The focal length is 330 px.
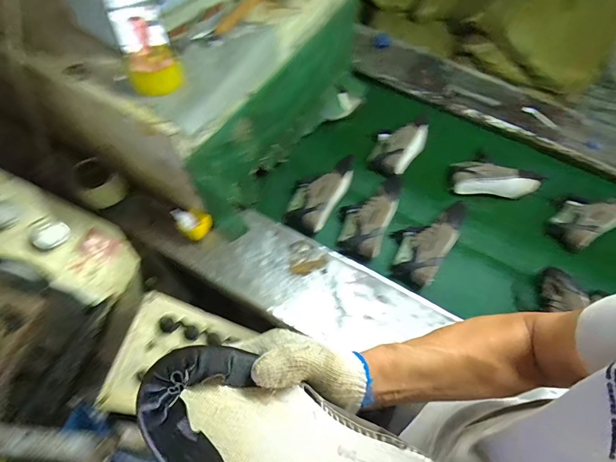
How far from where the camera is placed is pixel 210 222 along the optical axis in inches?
33.75

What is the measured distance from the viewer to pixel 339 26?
3.533 feet

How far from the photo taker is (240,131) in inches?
33.28

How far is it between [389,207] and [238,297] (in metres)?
0.489

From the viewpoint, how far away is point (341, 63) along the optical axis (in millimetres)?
1165

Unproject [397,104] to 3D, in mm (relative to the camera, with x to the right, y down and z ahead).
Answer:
(347, -492, 1268)

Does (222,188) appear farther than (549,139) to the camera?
No

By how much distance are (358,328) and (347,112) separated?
767 mm

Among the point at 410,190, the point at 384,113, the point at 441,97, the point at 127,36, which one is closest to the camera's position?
the point at 127,36

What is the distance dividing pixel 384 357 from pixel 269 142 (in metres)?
0.774

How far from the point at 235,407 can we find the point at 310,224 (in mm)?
732

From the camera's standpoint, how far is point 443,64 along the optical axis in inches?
49.06

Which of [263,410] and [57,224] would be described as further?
[57,224]

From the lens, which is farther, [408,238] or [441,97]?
[441,97]

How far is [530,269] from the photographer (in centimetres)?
103.6

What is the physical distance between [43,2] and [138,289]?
2.263ft

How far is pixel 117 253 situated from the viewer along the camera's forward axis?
0.880m

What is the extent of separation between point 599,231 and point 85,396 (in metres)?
1.413

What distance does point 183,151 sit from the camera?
66.0cm

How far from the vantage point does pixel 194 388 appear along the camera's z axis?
23.3 cm

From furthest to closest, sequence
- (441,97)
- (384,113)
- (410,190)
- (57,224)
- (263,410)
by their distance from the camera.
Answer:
(384,113)
(441,97)
(410,190)
(57,224)
(263,410)

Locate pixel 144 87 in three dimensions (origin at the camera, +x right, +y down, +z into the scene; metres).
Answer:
(-0.335, -0.293, 0.668)

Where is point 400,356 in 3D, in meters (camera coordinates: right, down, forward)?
(0.096, 0.130, 0.339)
